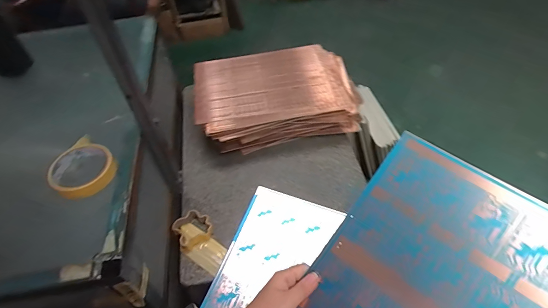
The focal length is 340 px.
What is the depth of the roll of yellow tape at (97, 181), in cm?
49.7
